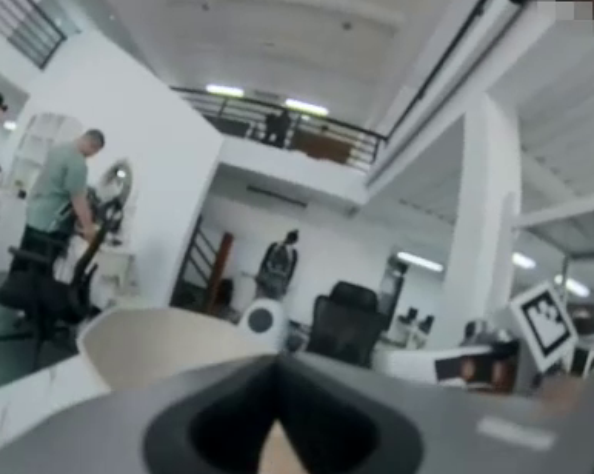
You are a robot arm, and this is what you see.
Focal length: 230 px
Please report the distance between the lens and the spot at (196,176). 1.93 m
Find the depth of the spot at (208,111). 4.05 m
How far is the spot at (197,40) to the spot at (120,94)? 4.57 m
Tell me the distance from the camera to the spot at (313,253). 4.59 m
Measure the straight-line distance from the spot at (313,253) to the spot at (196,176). 3.05 m
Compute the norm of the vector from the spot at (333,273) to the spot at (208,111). 4.07 m
